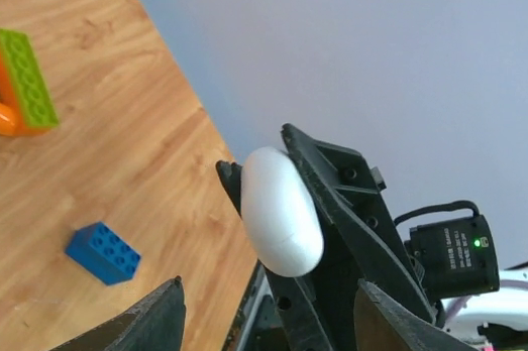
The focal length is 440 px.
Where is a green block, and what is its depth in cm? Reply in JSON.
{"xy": [11, 41], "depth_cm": 41.5}
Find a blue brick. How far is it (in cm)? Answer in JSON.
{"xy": [97, 248], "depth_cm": 43.7}
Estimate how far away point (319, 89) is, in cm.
74.6
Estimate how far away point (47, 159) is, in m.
0.456
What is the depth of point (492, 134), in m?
0.726
